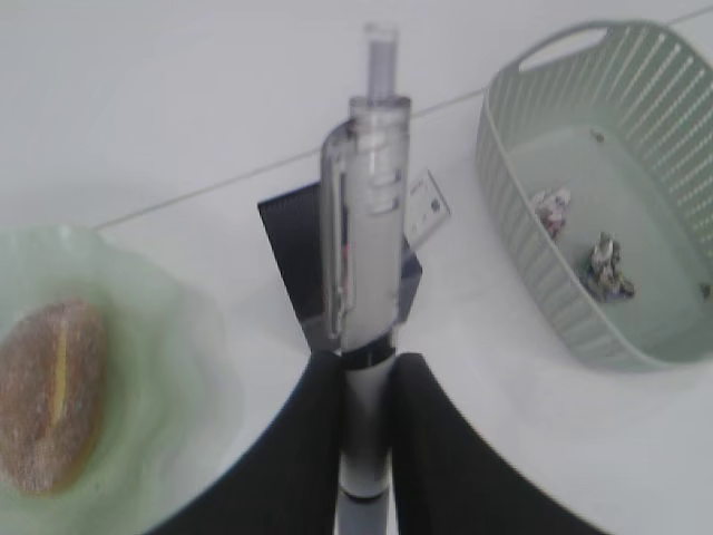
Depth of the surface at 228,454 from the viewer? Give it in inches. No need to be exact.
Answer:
Roughly 14 in from the viewpoint.
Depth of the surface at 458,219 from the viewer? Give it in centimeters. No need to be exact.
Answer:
Its depth is about 42 cm.
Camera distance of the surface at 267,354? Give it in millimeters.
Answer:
I'd say 381 mm.
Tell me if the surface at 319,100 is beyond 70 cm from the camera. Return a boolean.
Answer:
False
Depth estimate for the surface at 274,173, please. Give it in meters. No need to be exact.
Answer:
That's 0.43 m.
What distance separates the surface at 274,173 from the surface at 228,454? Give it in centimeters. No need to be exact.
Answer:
I'd say 21 cm.
